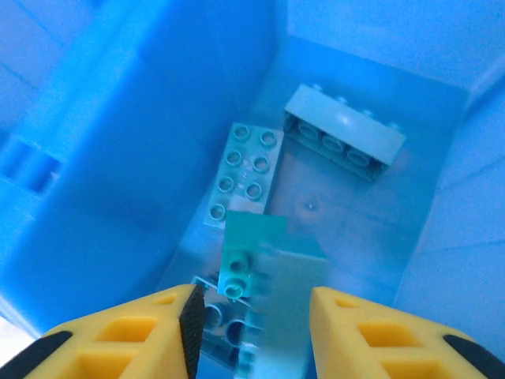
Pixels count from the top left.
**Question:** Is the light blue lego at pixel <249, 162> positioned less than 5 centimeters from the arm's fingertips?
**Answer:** No.

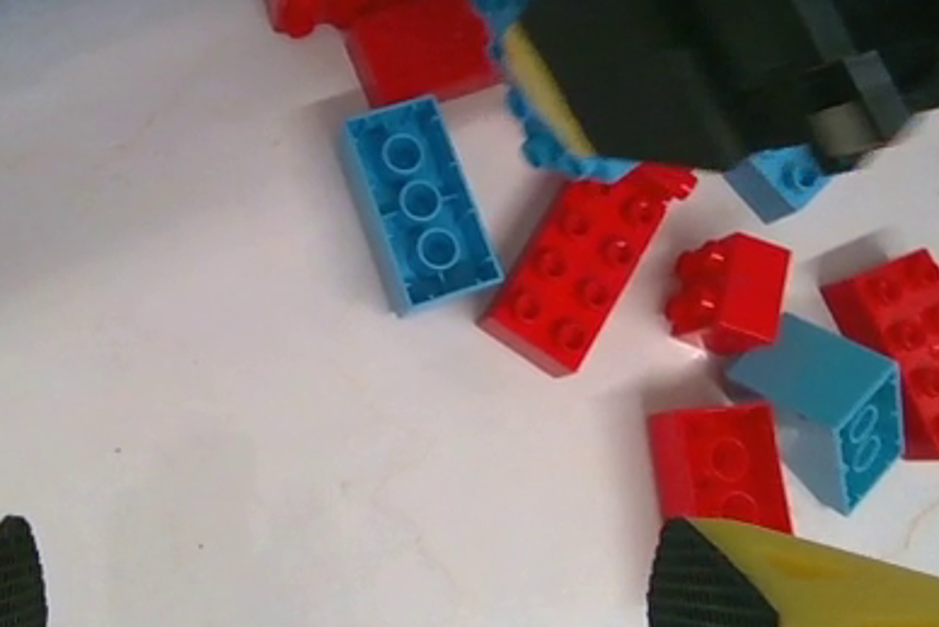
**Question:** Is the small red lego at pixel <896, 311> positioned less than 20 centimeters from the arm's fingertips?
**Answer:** No.

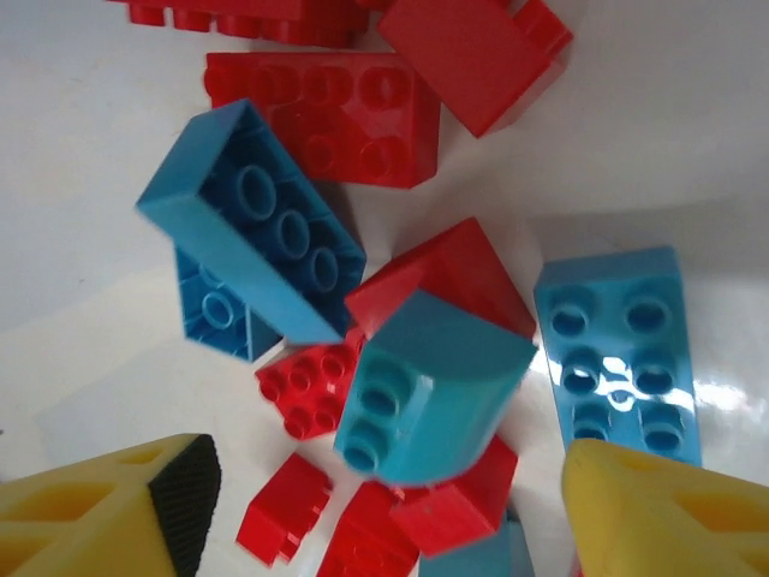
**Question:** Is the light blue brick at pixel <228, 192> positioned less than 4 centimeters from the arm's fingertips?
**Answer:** No.

